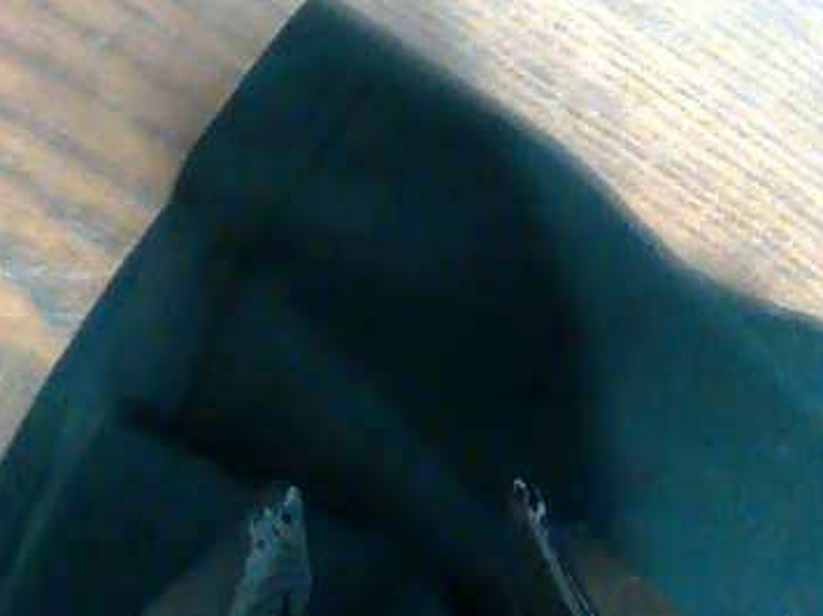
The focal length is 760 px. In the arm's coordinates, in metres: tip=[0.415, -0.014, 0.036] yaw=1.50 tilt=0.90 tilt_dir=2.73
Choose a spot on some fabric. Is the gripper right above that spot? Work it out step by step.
Fabric: pixel (398, 331)
Where the gripper would land: (311, 526)
Offset right in the picture: about 0.015 m
Offset up in the picture: about 0.036 m
Picture right, in the arm's axes = (cos(yaw), sin(yaw)) = (cos(1.50), sin(1.50)) = (0.071, 0.997)
Picture up, in the arm's axes = (-sin(yaw), cos(yaw)) = (-0.997, 0.071)
Move = offset right * picture right + offset up * picture up = 0.015 * (0.071, 0.997) + 0.036 * (-0.997, 0.071) = (-0.035, 0.018) m
Goal = tip + move = (0.415, -0.014) + (-0.035, 0.018) = (0.380, 0.004) m
Length of the move = sqrt((-0.035)^2 + 0.018^2) = 0.039 m
Lined up (within 0.02 m)? 0.039 >= 0.02, so no
